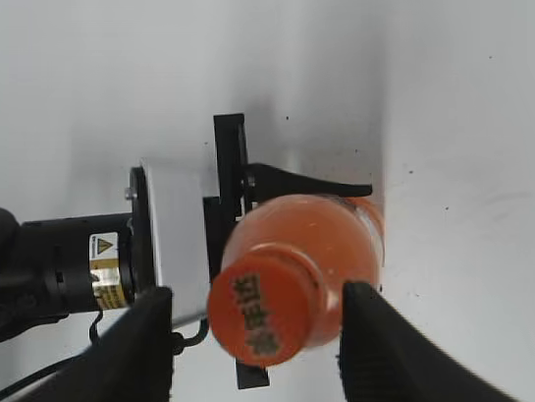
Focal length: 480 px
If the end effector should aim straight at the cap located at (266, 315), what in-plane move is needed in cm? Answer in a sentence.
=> Lining up the fingers on the cap located at (266, 315) means moving them 0.2 cm right and 0.1 cm up.
